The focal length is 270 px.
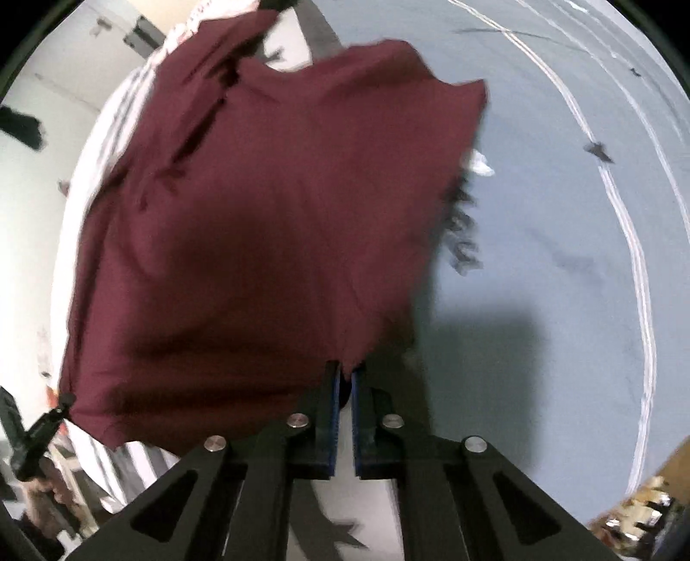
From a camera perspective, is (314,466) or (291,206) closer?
(314,466)

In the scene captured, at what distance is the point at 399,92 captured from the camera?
186 mm

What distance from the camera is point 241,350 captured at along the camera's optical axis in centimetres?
17.2

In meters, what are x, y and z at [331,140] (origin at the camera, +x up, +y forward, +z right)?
(0.128, 0.188, -0.013)

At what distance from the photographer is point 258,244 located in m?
0.187

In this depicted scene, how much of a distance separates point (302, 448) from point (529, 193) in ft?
0.739

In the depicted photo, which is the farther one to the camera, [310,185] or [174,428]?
[310,185]

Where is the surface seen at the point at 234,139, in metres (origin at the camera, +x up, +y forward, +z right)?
(0.160, 0.214, -0.113)

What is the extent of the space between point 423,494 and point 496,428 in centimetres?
15.1

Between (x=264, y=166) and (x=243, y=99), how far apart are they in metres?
0.128

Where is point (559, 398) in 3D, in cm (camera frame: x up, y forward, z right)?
(-7.5, 14.7, 16.3)

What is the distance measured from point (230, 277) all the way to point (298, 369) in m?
0.082

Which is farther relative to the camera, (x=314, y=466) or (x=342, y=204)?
(x=342, y=204)

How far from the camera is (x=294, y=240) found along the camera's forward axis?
185mm

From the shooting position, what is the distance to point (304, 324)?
176 millimetres

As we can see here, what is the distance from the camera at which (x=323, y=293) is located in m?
0.176

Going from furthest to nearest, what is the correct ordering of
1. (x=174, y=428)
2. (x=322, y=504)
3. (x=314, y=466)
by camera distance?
1. (x=322, y=504)
2. (x=174, y=428)
3. (x=314, y=466)

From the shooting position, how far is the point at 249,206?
192 mm

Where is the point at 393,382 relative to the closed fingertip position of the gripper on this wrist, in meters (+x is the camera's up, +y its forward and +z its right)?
(-0.021, 0.050, 0.031)

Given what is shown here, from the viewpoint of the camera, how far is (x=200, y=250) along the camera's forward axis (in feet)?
0.604

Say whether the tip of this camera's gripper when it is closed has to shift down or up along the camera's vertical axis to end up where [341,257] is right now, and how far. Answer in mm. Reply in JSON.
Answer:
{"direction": "up", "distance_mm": 64}

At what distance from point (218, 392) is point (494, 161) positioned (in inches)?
10.71

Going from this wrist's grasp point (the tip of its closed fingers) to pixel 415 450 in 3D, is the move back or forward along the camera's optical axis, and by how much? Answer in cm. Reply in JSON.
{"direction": "back", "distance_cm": 6.5}

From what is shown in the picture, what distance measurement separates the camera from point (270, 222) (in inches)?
7.43

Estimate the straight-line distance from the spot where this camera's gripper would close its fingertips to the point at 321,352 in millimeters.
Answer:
47

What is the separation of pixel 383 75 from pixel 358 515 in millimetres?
397

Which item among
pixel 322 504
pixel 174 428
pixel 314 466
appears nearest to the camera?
pixel 314 466
